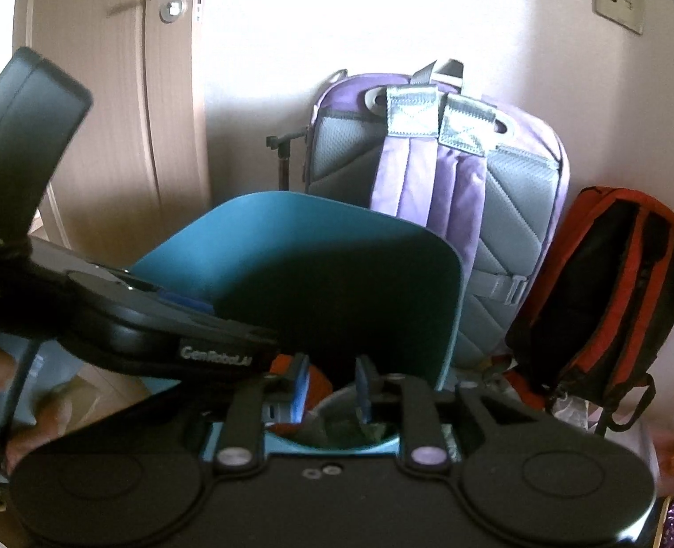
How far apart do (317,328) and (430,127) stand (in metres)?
0.264

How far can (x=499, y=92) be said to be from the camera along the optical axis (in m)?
0.398

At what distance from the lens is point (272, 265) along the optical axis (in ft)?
1.198

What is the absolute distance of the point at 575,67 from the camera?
31.5cm

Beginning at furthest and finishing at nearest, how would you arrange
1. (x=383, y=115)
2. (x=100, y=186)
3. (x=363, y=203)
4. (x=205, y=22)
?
(x=100, y=186), (x=205, y=22), (x=363, y=203), (x=383, y=115)

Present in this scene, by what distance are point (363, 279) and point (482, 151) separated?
0.587ft

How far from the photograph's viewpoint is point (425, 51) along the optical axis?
414mm

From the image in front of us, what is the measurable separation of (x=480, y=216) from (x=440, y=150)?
75mm

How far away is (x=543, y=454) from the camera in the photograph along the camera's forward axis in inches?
1.96

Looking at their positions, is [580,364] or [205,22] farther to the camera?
[205,22]

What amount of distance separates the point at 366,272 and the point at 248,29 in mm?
539

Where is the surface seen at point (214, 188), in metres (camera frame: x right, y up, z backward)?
(-0.297, 0.210, -0.751)

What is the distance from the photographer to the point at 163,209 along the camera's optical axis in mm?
693

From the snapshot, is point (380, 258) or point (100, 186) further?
point (100, 186)

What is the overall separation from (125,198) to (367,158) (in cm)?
67.6

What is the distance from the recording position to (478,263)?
35.8 centimetres

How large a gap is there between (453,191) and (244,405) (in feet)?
0.961

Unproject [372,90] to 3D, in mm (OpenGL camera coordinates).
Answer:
(36, 184, -295)

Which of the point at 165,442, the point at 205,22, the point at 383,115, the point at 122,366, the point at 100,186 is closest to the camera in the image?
the point at 165,442

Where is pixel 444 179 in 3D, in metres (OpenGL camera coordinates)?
(0.105, 0.094, -0.305)

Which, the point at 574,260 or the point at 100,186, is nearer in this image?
the point at 574,260

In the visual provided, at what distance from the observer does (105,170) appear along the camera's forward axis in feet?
2.159

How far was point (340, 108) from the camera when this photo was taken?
1.057 feet
